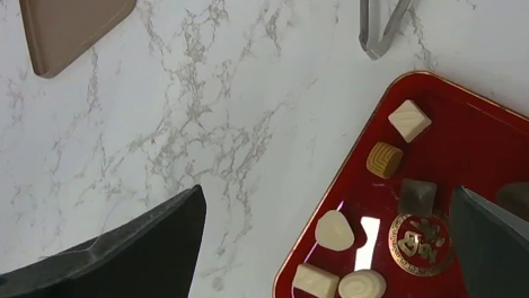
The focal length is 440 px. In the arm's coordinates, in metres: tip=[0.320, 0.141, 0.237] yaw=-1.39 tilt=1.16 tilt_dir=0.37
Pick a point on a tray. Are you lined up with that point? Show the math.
Tray: at (486, 149)
Going straight down, the gripper lands at: (442, 229)
Error right in the image ~ 0.038 m
Error up in the image ~ 0.060 m
Image right, in the arm's axes = (cos(yaw), sin(yaw)) = (cos(-1.39), sin(-1.39)) = (0.180, -0.984)
Image up, in the arm's axes = (-sin(yaw), cos(yaw)) = (0.984, 0.180)
Move = error right * image right + error up * image up = 0.038 * (0.180, -0.984) + 0.060 * (0.984, 0.180) = (0.066, -0.027) m
Target = tip + move = (0.320, 0.141) + (0.066, -0.027) = (0.386, 0.114) m
Distance to move = sqrt(0.066**2 + (-0.027)**2) = 0.071 m
Lined up (within 0.02 m)? 0.071 >= 0.02, so no
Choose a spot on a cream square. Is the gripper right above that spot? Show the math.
Cream square: at (411, 121)
Going straight down, the gripper lands at: (442, 229)
Error right in the image ~ -0.016 m
Error up in the image ~ 0.086 m
Image right, in the arm's axes = (cos(yaw), sin(yaw)) = (cos(-1.39), sin(-1.39)) = (0.180, -0.984)
Image up, in the arm's axes = (-sin(yaw), cos(yaw)) = (0.984, 0.180)
Move = error right * image right + error up * image up = -0.016 * (0.180, -0.984) + 0.086 * (0.984, 0.180) = (0.082, 0.031) m
Target = tip + move = (0.320, 0.141) + (0.082, 0.031) = (0.402, 0.172) m
Distance to move = sqrt(0.082**2 + 0.031**2) = 0.088 m
Lined up (within 0.02 m)? 0.088 >= 0.02, so no
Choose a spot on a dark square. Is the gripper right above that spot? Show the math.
Dark square: at (417, 196)
Going straight down, the gripper lands at: (442, 229)
Error right in the image ~ -0.014 m
Error up in the image ~ 0.025 m
Image right, in the arm's axes = (cos(yaw), sin(yaw)) = (cos(-1.39), sin(-1.39)) = (0.180, -0.984)
Image up, in the arm's axes = (-sin(yaw), cos(yaw)) = (0.984, 0.180)
Move = error right * image right + error up * image up = -0.014 * (0.180, -0.984) + 0.025 * (0.984, 0.180) = (0.022, 0.018) m
Target = tip + move = (0.320, 0.141) + (0.022, 0.018) = (0.342, 0.159) m
Distance to move = sqrt(0.022**2 + 0.018**2) = 0.028 m
Lined up (within 0.02 m)? 0.028 >= 0.02, so no
